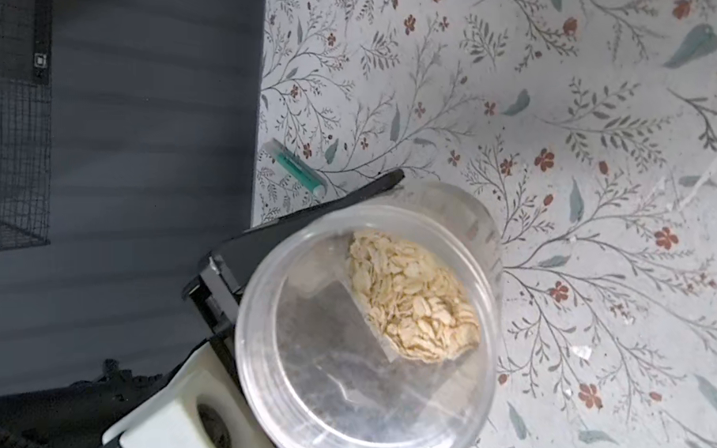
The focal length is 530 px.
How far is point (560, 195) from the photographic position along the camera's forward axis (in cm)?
39.5

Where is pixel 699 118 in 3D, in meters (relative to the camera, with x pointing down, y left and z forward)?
(-0.062, -0.214, 0.316)

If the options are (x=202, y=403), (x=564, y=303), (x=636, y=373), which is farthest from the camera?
(x=564, y=303)

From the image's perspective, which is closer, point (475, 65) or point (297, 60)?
point (475, 65)

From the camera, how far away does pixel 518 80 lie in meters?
0.420

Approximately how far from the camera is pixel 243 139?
0.805 metres

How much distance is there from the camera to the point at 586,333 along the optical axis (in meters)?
0.381

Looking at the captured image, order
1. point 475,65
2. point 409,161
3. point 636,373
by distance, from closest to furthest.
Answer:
point 636,373
point 475,65
point 409,161

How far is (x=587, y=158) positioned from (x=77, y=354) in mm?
668

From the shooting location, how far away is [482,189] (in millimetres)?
452

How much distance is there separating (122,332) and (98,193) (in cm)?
18.1

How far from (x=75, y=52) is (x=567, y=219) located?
59.0cm

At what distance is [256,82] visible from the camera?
2.632 ft

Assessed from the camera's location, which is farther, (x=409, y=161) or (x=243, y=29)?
(x=243, y=29)

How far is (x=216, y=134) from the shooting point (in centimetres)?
78.0

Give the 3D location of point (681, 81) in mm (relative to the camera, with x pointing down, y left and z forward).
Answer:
(-85, -207, 323)

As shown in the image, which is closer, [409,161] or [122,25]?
[409,161]

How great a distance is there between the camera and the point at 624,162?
1.161ft

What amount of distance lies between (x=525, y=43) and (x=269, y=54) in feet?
1.340

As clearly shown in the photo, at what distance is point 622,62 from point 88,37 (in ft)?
1.970

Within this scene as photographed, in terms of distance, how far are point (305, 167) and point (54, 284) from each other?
0.340 m

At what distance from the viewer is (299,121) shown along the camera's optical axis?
2.219 feet

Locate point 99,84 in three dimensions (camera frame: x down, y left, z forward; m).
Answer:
(-0.158, 0.313, 0.682)
